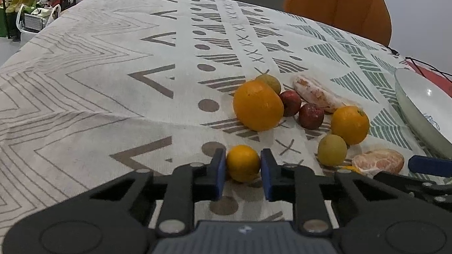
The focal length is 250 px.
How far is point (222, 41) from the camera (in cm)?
31.1
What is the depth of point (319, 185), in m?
0.092
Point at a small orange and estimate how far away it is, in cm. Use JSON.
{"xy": [243, 162], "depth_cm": 14.4}
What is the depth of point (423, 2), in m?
0.890
